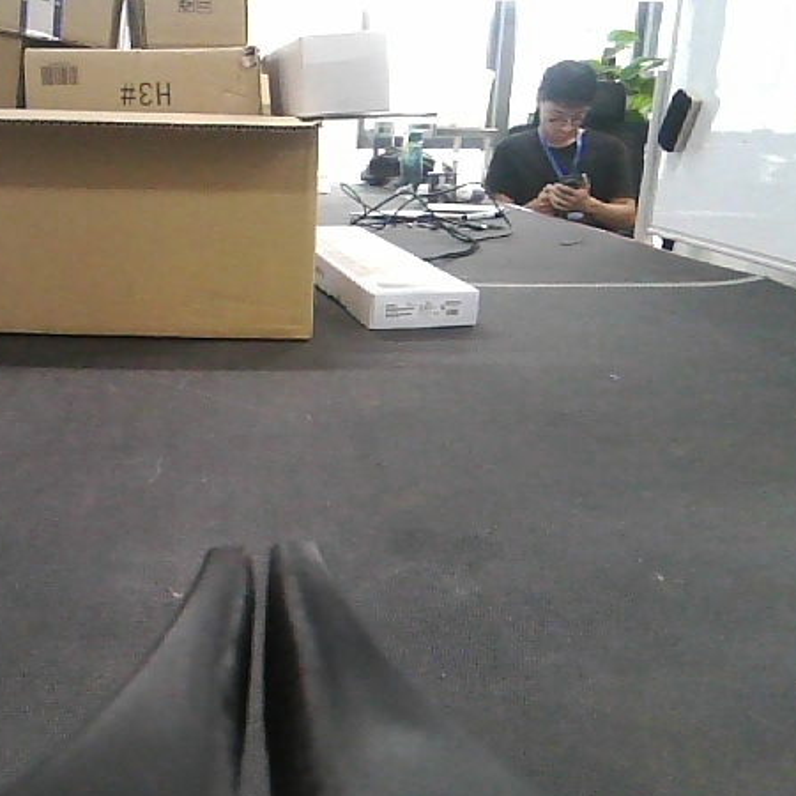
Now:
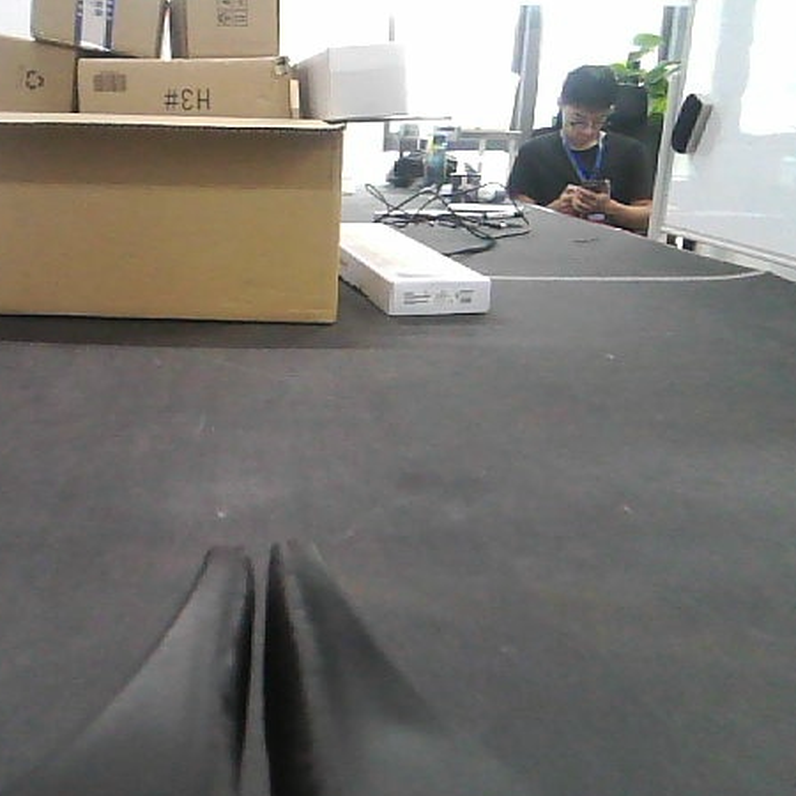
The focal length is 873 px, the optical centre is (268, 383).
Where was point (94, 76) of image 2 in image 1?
[42, 68]
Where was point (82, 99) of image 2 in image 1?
[28, 94]
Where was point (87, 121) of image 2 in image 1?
[34, 117]
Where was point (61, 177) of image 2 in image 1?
[4, 180]
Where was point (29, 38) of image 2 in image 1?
out of view
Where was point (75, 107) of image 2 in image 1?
[20, 101]
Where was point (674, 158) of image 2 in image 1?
[661, 156]
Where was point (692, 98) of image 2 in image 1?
[681, 94]
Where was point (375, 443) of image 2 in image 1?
[360, 490]
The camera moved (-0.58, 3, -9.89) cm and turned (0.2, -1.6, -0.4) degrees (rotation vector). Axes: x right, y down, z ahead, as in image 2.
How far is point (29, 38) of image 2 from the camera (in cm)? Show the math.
Same point in image 1: out of view, so can't triangulate
Depth by eye ≈ 105.5 cm
